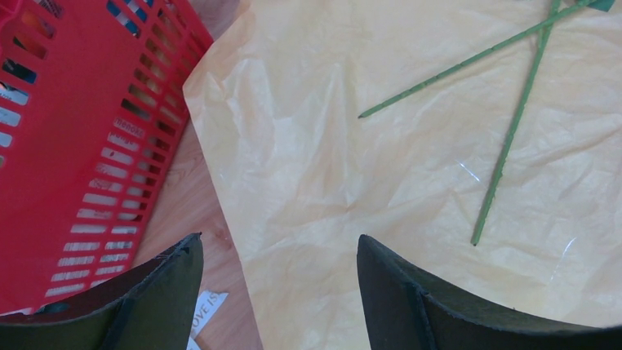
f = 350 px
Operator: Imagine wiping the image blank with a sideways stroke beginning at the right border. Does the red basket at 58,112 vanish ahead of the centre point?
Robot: no
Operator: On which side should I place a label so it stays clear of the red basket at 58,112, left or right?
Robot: right
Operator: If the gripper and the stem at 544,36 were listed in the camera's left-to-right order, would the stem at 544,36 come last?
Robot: yes
